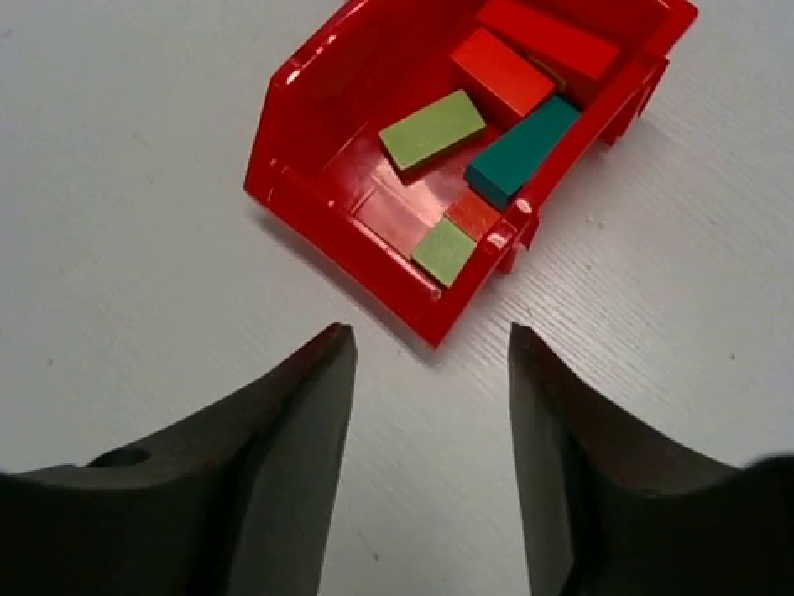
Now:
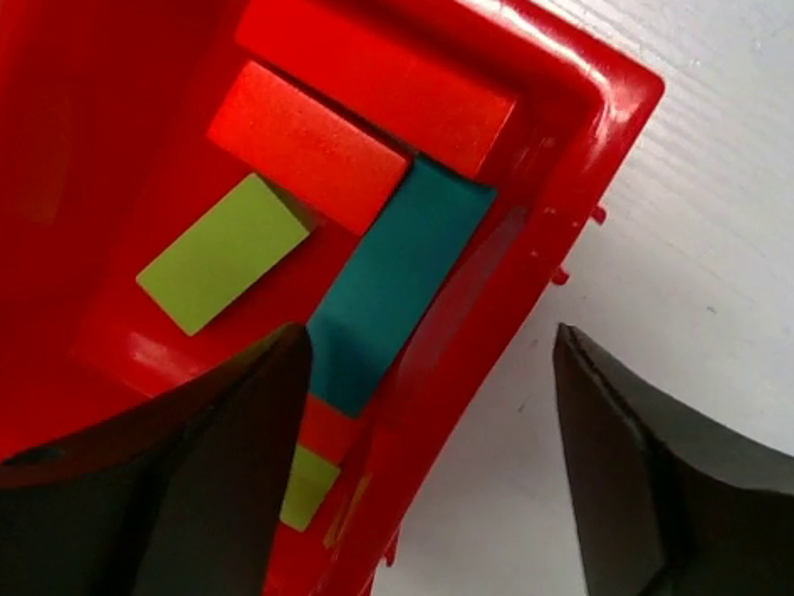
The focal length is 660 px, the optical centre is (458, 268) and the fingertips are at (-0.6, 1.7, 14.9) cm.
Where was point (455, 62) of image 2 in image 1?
[591, 30]
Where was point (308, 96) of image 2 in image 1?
[508, 47]
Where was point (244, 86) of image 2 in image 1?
[476, 37]
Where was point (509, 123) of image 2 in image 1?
[612, 60]
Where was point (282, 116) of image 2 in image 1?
[493, 53]
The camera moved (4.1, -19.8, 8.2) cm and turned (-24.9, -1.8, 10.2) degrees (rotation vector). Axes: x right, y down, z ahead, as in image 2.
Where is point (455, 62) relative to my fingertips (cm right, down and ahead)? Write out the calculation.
Match in image 1: (591, 30)
Lens distortion: small
Corrected for the turn = (591, 30) rotated by (24.9, 1.8, -10.2) degrees = (570, -421)
Shift in y = -421 - 62 = -483 px
Pixels from centre = -421 - 268 = -689 px
Depth = (focal length × move down - pixels from centre × move ahead) / shift = (660 × (-19.8) - (-689) × 8.2) / (-483) = (-13068 - (-5649.8)) / (-483) = -7418.2 / (-483) = 15.4 cm
Right of the camera = (x - centre x) × depth / focal length = (455 - 458) × 15.4 / 660 = -0.1 cm
Down from the camera = (y - centre y) × depth / focal length = (62 - 268) × 15.4 / 660 = -4.8 cm
From the fingertips = (right, down, depth) - fingertips = (-0.1, -4.8, 15.4) - (-0.6, 1.7, 14.9) = (0.5, -6.5, 0.5) cm
Would closing now pinch that exact spot? no
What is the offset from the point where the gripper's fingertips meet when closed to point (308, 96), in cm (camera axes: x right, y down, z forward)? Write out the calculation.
Match in image 1: (508, 47)
Lens distortion: small
Corrected for the turn = (508, 47) rotated by (24.9, 1.8, -10.2) degrees = (464, -366)
Shift in y = -366 - 96 = -462 px
Pixels from centre = -366 - 268 = -634 px
Depth = (focal length × move down - pixels from centre × move ahead) / shift = (660 × (-19.8) - (-634) × 8.2) / (-462) = (-13068 - (-5198.8)) / (-462) = -7869.2 / (-462) = 17.0 cm
Right of the camera = (x - centre x) × depth / focal length = (308 - 458) × 17.0 / 660 = -3.9 cm
Down from the camera = (y - centre y) × depth / focal length = (96 - 268) × 17.0 / 660 = -4.4 cm
From the fingertips = (right, down, depth) - fingertips = (-3.9, -4.4, 17.0) - (-0.6, 1.7, 14.9) = (-3.3, -6.1, 2.1) cm
Would closing now pinch that exact spot? no
